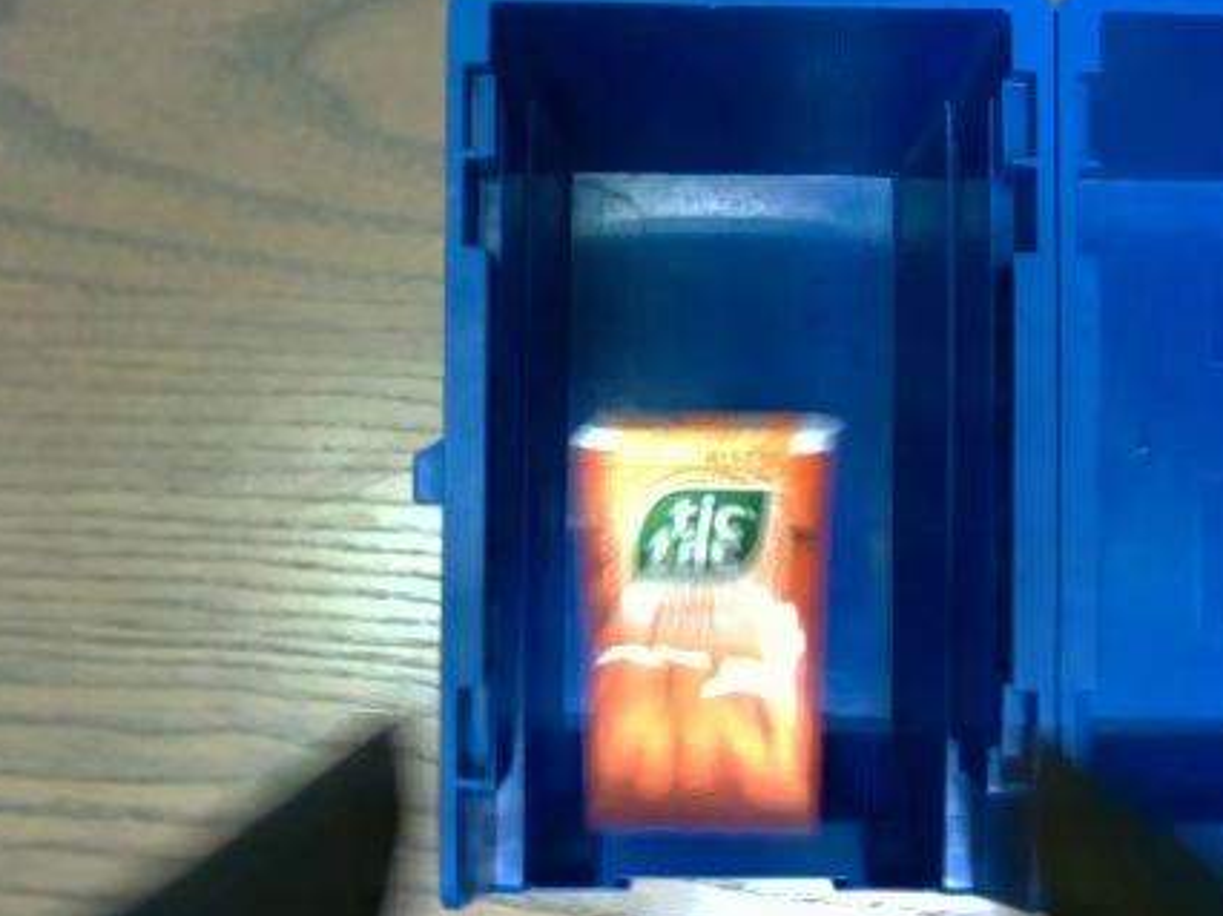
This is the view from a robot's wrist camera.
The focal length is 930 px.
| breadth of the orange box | 5 cm. |
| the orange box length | 8 cm. |
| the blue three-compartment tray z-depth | 23 cm. |
